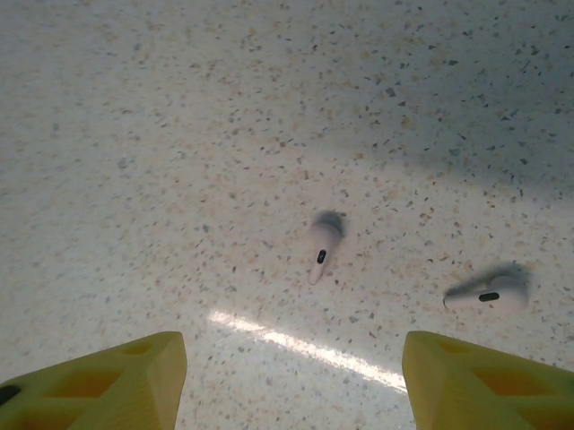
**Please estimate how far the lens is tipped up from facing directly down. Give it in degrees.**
21°

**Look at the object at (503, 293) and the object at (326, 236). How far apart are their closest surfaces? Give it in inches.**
2.1 in

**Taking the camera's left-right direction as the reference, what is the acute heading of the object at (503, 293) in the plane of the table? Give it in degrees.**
15°

